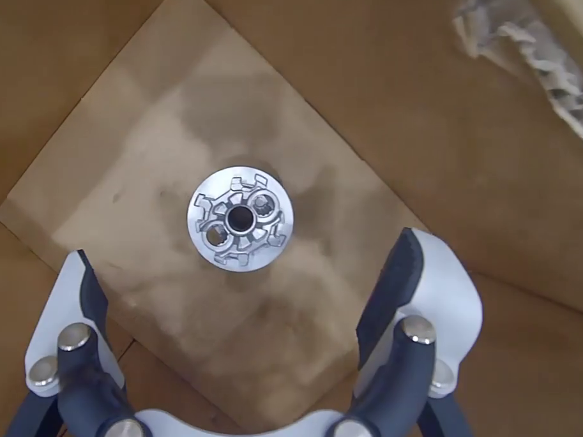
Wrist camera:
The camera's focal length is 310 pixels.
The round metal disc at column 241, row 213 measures 2 in across.
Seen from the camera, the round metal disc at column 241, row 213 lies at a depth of 7 in.
